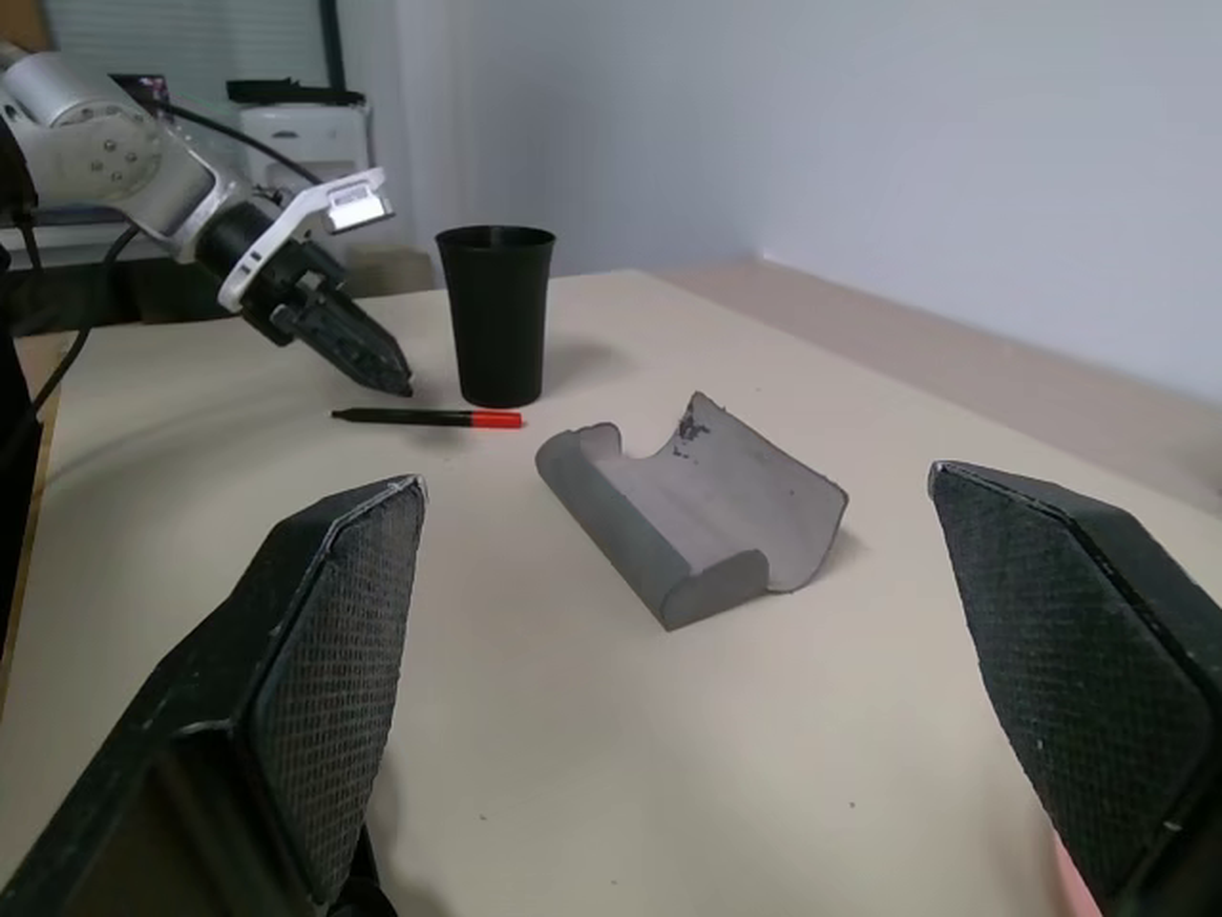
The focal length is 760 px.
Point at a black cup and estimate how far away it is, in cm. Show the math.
Pixel: (499, 362)
Edge pixels: (453, 317), (545, 317)
Size in the image = 545 − 453 = 92 px
Real size ≈ 6.4 cm
Distance = focal length × real size ÷ size in the image = 760 × 6.4 ÷ 92 = 52.9 cm
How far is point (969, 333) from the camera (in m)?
0.736
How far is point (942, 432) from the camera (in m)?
0.521
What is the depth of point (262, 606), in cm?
6.5
